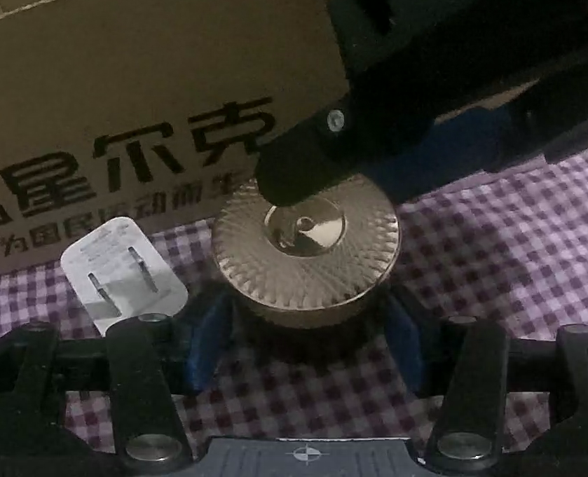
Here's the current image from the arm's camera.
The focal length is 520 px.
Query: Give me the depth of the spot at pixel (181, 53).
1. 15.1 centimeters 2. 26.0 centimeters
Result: 1.
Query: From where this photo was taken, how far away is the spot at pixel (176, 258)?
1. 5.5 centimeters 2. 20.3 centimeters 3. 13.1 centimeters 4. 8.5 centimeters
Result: 2.
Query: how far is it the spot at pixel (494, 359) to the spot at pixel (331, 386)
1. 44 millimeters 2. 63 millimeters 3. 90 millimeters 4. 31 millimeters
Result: 3.
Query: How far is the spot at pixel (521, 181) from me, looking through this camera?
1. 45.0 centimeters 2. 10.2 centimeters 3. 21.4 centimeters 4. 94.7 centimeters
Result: 3.
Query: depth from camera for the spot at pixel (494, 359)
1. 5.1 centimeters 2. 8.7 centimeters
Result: 2.
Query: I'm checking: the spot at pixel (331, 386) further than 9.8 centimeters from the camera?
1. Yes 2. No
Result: 1.
